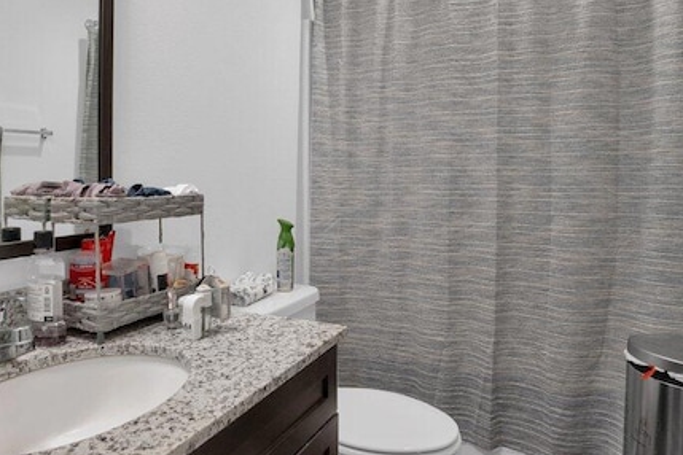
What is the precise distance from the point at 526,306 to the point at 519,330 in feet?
0.31

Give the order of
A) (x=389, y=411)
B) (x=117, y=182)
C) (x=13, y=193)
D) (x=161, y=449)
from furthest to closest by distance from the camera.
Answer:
(x=389, y=411) > (x=117, y=182) > (x=13, y=193) > (x=161, y=449)

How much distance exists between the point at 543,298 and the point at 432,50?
104 cm

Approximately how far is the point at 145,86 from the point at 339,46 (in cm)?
106

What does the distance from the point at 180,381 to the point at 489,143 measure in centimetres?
143

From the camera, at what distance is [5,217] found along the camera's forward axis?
3.27 feet

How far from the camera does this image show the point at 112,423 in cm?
95

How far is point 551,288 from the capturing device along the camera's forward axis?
6.18ft

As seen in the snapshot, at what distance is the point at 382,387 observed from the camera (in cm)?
218

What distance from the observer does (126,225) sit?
1.29 metres

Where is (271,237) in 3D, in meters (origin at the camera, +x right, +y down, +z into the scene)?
(-0.28, 0.04, 1.99)

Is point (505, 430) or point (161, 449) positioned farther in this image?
point (505, 430)

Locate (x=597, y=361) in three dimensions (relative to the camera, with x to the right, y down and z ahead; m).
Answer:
(0.90, 0.47, 1.88)

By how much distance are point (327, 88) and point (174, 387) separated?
60.4 inches

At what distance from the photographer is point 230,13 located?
1.64m

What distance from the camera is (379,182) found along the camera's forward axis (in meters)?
2.11

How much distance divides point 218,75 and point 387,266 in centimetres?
103

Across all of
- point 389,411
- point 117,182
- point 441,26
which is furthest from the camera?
point 441,26

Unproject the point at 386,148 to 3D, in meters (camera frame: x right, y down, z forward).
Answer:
(0.18, -0.34, 2.09)

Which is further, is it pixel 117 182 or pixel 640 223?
pixel 640 223

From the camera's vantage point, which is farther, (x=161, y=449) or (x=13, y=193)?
(x=13, y=193)

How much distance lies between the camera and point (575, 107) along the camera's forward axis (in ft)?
5.92

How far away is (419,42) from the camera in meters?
2.00
